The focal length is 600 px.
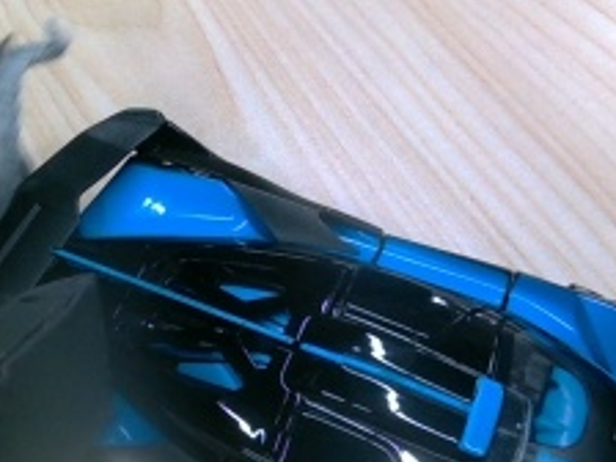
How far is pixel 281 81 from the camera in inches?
6.55

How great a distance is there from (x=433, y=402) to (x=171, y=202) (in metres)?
0.06

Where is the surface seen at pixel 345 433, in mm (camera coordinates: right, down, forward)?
(5, 28, 82)

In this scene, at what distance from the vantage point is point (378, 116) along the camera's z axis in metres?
0.16

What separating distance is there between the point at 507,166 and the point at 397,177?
2.7 centimetres

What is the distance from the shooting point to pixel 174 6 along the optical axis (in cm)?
18.5

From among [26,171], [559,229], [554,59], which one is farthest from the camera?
[554,59]

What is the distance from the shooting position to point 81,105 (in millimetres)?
165

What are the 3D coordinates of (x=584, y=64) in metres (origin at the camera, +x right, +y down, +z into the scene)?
(0.076, -0.045, 0.165)

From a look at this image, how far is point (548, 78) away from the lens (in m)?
0.16

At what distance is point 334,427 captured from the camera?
8.3 centimetres

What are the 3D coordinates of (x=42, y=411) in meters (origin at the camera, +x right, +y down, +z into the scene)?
(-0.030, 0.020, 0.066)

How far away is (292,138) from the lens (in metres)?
0.15

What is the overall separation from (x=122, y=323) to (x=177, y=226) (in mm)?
22

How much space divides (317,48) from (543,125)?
65 mm

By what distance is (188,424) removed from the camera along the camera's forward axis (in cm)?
8.7

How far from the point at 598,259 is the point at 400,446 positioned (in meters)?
0.08

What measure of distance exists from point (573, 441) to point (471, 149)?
0.273ft

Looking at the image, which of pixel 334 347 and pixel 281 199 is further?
pixel 281 199

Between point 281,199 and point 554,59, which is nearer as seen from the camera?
point 281,199

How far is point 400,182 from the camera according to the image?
0.15 m

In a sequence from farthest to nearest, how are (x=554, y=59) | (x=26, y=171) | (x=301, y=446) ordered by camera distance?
(x=554, y=59)
(x=26, y=171)
(x=301, y=446)

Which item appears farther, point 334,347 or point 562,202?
point 562,202
